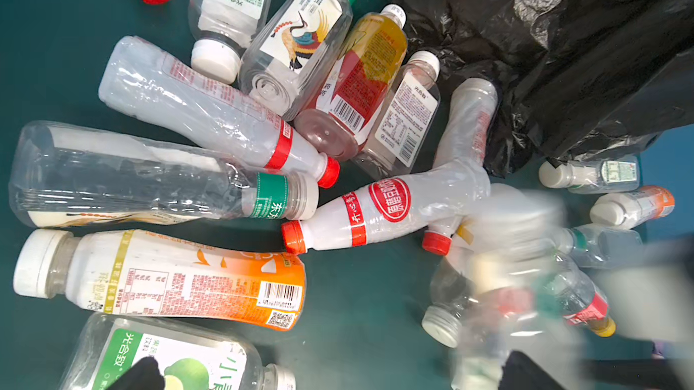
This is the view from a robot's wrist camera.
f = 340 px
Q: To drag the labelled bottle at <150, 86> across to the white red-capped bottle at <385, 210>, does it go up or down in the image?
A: down
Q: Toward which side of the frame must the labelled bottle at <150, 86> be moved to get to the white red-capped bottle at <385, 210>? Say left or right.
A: right
